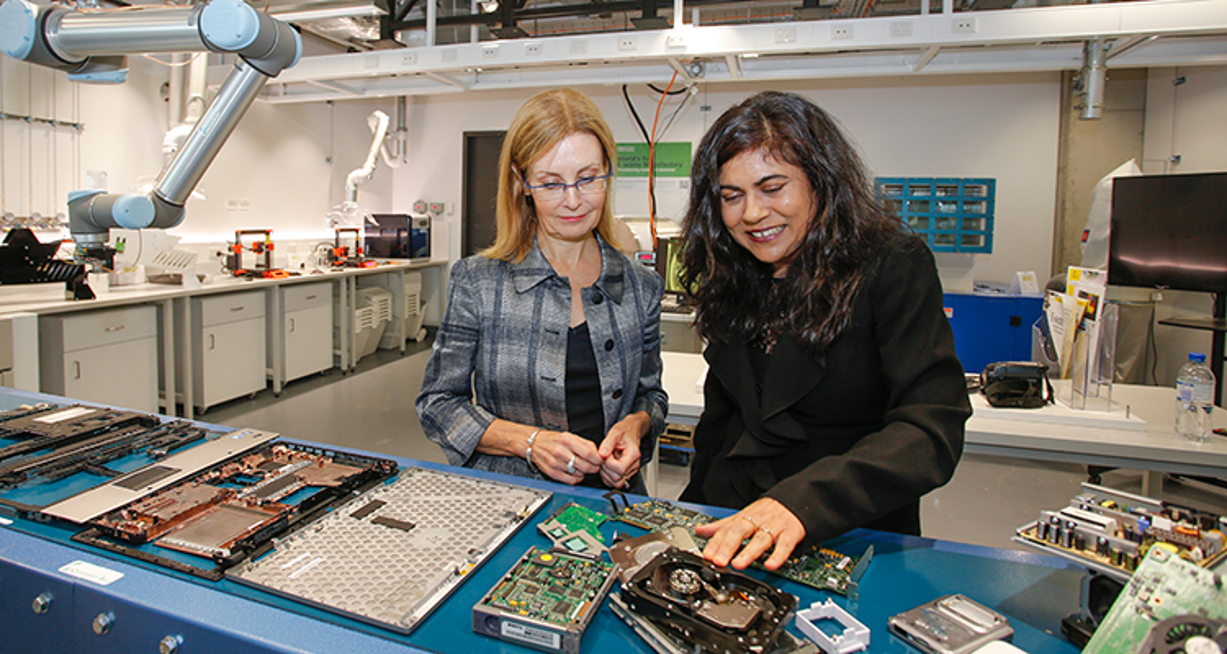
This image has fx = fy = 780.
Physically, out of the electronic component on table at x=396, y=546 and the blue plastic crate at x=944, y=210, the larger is the blue plastic crate.
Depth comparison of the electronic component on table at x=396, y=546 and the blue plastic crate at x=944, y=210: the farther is the blue plastic crate.
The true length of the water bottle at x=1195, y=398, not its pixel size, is 0.19 m.
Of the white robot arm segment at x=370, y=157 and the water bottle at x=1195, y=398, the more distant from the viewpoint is the white robot arm segment.
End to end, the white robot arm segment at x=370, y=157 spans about 0.54 m.
